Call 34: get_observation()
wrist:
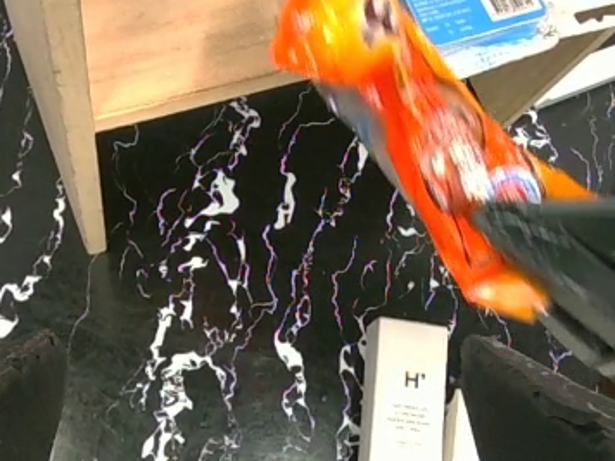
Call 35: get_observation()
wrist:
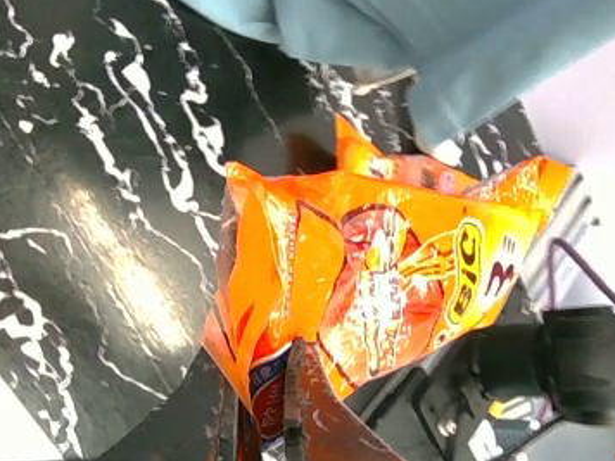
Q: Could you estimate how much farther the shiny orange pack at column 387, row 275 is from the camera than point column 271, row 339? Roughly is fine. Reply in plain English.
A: Depth difference is 46mm.
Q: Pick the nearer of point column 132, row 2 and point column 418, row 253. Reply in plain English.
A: Point column 418, row 253 is closer to the camera.
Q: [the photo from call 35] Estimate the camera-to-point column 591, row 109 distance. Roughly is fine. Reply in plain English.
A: Depth: 753mm.
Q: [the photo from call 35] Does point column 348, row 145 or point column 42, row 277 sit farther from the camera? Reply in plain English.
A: Point column 348, row 145 lies farther out.
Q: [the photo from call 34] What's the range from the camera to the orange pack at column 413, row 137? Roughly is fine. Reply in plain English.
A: Close to 272mm.
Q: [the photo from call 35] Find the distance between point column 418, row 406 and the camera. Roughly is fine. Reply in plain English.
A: The camera is 525mm from point column 418, row 406.
